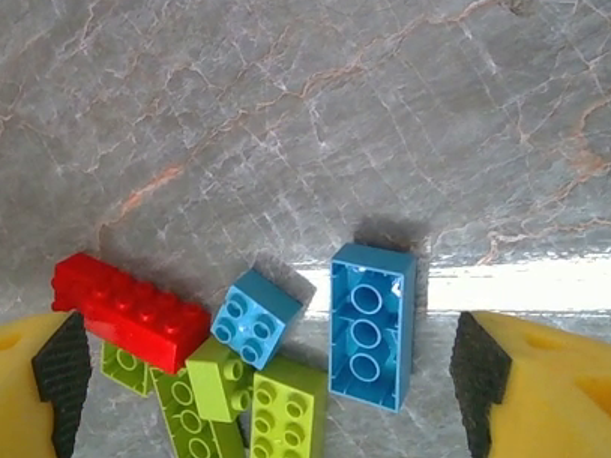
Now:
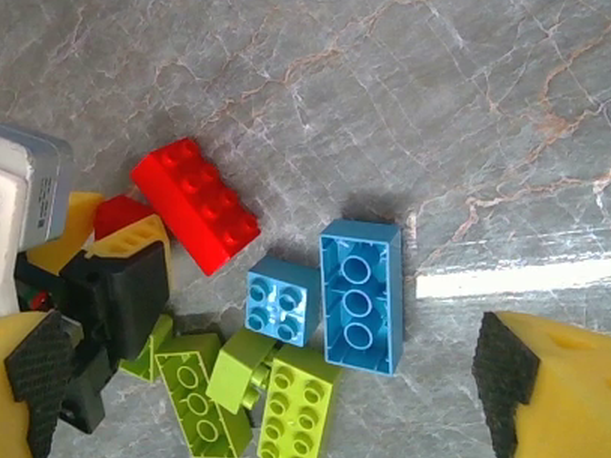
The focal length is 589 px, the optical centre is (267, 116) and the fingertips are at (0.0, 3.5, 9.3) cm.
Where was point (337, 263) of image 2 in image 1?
[346, 290]
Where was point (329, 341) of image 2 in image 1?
[333, 370]
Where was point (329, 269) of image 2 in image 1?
[337, 296]
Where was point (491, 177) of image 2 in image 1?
[516, 212]
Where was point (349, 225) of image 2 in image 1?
[361, 252]
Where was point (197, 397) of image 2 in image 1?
[191, 414]
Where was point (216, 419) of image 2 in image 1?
[210, 439]
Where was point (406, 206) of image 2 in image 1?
[422, 235]
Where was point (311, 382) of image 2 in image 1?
[293, 395]
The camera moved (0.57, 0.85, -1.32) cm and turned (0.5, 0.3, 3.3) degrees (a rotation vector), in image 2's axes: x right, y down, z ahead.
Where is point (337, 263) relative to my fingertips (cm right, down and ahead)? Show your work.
Same point in image 1: (346, 290)
Lens distortion: small
With the camera's turn undone = (346, 290) rotated by (-0.5, -0.3, -3.3) degrees = (353, 291)
Parallax in y = 291 - 263 = 28 px
Pixels from centre = 291 - 116 = 175 px
Depth = (focal length * move down - pixels from centre * move ahead) / parallax = (589 * 0.85 - 175 * (-1.32)) / 28 = (500.65 - (-231)) / 28 = 731.65 / 28 = 26.1 cm
Right of the camera = (x - centre x) * depth / focal length = (337 - 267) * 26.1 / 589 = 3.1 cm
Down from the camera = (y - centre y) * depth / focal length = (263 - 116) * 26.1 / 589 = 6.5 cm
From the fingertips = (right, down, depth) - fingertips = (3.1, 6.5, 26.1) - (0.0, 3.5, 9.3) = (3.1, 3.0, 16.8) cm
Is that point where the fingertips would close? no
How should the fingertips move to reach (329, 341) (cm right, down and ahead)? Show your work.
Same point in image 1: (333, 370)
Lens distortion: small
With the camera's turn undone = (333, 370) rotated by (-0.5, -0.3, -3.3) degrees = (345, 372)
Parallax in y = 372 - 341 = 31 px
Pixels from centre = 372 - 116 = 256 px
Depth = (focal length * move down - pixels from centre * move ahead) / parallax = (589 * 0.85 - 256 * (-1.32)) / 31 = (500.65 - (-337.92)) / 31 = 838.57 / 31 = 27.1 cm
Right of the camera = (x - centre x) * depth / focal length = (329 - 267) * 27.1 / 589 = 2.9 cm
Down from the camera = (y - centre y) * depth / focal length = (341 - 116) * 27.1 / 589 = 10.4 cm
From the fingertips = (right, down, depth) - fingertips = (2.9, 10.4, 27.1) - (0.0, 3.5, 9.3) = (2.9, 6.9, 17.8) cm
Is that point where the fingertips would close? no
